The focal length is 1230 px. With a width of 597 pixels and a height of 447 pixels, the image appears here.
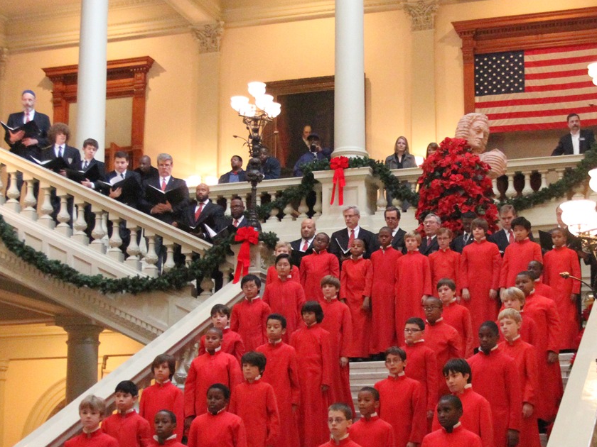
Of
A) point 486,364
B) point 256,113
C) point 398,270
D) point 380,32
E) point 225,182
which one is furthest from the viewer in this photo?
point 380,32

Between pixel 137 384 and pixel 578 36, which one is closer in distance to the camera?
pixel 137 384

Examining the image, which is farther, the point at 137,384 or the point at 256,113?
the point at 256,113

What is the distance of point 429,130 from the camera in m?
21.4

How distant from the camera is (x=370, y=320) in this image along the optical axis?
499 inches

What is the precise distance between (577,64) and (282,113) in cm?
538

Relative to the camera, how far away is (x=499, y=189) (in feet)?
51.8

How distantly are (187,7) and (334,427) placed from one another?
14888mm

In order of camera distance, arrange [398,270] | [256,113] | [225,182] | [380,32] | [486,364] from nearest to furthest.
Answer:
[486,364], [398,270], [256,113], [225,182], [380,32]

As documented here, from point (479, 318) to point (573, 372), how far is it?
291cm

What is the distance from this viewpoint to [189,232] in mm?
15790

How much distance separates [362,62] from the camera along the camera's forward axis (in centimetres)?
1772

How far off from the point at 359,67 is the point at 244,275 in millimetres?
5558

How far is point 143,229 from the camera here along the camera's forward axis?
50.6 ft

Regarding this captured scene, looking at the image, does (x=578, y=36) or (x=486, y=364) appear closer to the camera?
(x=486, y=364)

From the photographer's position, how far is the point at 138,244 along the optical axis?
15592 mm

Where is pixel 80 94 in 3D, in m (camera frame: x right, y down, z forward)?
(-3.21, -1.91, 18.46)

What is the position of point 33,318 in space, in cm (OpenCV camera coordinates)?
(-398, 144, 1870)

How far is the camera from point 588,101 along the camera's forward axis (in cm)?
2030

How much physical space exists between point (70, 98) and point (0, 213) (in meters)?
9.55

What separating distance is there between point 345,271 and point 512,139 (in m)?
8.97

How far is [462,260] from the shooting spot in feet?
40.7

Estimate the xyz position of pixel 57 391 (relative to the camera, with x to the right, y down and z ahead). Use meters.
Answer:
(-4.30, 3.01, 22.25)
